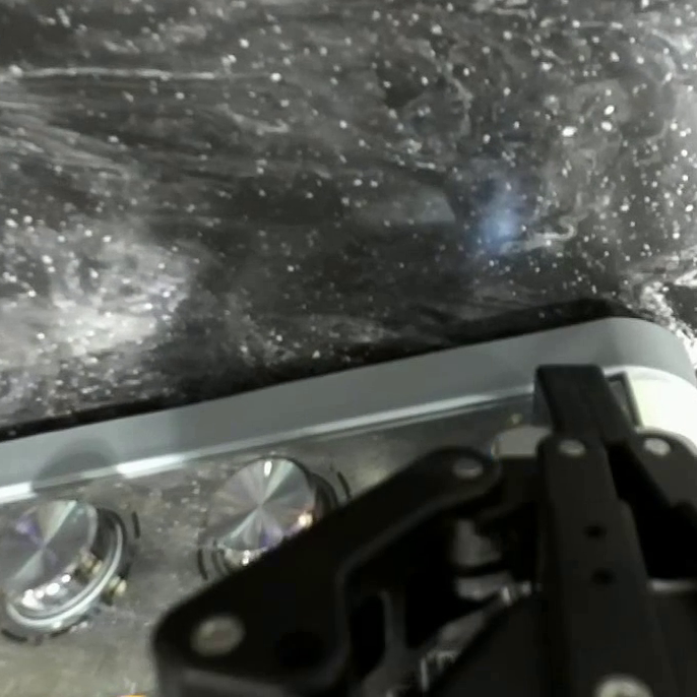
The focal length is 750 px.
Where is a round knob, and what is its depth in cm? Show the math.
Position in the image: (57, 561)
Endpoints: (58, 500), (58, 632)
Apparent span = 632 - 500 = 132 px
Actual span ≈ 3.0 cm
Distance from the camera = focal length × actual span / apparent span = 750 × 3.0 / 132 = 17.0 cm
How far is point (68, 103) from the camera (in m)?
0.151
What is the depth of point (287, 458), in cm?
18.5
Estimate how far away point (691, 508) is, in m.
0.102
